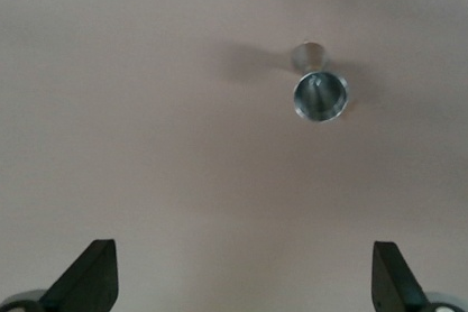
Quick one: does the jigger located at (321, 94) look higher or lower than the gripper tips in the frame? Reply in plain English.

The jigger located at (321, 94) is higher in the frame.

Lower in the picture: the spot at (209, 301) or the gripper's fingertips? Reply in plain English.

The spot at (209, 301) is lower in the picture.

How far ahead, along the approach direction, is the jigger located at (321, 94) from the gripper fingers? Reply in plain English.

Moving straight along its axis, the tool tip reaches the level of the jigger located at (321, 94) after 230 millimeters.

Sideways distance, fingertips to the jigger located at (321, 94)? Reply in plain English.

Lining my fingers up with the jigger located at (321, 94) takes a sideways move of 54 millimeters to the right.

